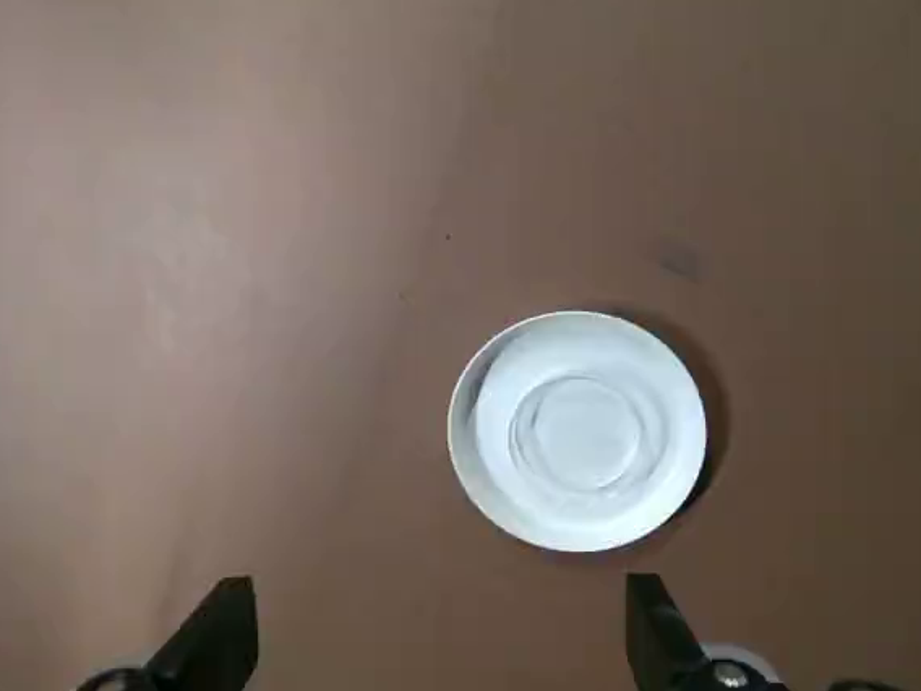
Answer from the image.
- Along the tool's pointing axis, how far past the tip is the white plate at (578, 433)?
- About 0.31 m.
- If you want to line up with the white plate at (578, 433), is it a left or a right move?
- I'm going with right.
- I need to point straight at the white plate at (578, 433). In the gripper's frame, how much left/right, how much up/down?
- You'd move 0.08 m right and 0.04 m down.
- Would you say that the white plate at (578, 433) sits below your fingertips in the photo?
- No.
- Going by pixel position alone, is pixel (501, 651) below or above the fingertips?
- Pixel (501, 651) appears below the fingertips in the picture.
